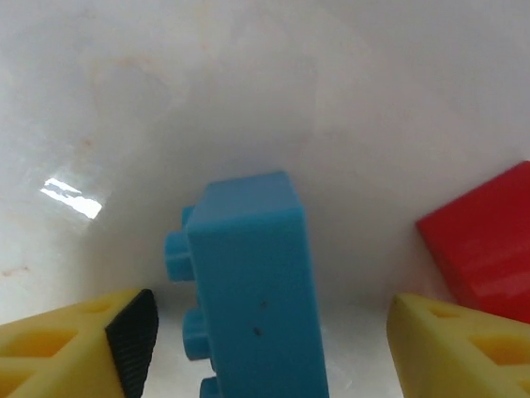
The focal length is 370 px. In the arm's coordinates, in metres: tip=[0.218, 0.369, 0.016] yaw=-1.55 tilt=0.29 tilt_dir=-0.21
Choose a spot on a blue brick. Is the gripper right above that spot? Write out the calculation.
Blue brick: pixel (251, 272)
Spot straight below the gripper: (275, 309)
Gap right in the image ≈ -0.007 m
Gap up in the image ≈ 0.023 m
Image right, in the arm's axes = (cos(yaw), sin(yaw)) = (cos(-1.55), sin(-1.55)) = (0.021, -1.000)
Image up, in the arm's axes = (-sin(yaw), cos(yaw)) = (1.000, 0.021)
Move = gap right · image right + gap up · image up = -0.007 · (0.021, -1.000) + 0.023 · (1.000, 0.021) = (0.023, 0.007) m
Target = tip + move = (0.218, 0.369) + (0.023, 0.007) = (0.241, 0.376) m
Distance to move = √(0.023² + 0.007²) = 0.024 m
Lined up (within 0.02 m)? 0.024 ≥ 0.02, so no
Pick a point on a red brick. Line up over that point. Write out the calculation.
Red brick: pixel (502, 244)
Spot straight below the gripper: (275, 309)
Gap right in the image ≈ 0.050 m
Gap up in the image ≈ 0.021 m
Image right, in the arm's axes = (cos(yaw), sin(yaw)) = (cos(-1.55), sin(-1.55)) = (0.021, -1.000)
Image up, in the arm's axes = (-sin(yaw), cos(yaw)) = (1.000, 0.021)
Move = gap right · image right + gap up · image up = 0.050 · (0.021, -1.000) + 0.021 · (1.000, 0.021) = (0.022, -0.050) m
Target = tip + move = (0.218, 0.369) + (0.022, -0.050) = (0.240, 0.319) m
Distance to move = √(0.022² + (-0.050)²) = 0.055 m
Lined up before the move (within 0.02 m)? 0.055 ≥ 0.02, so no
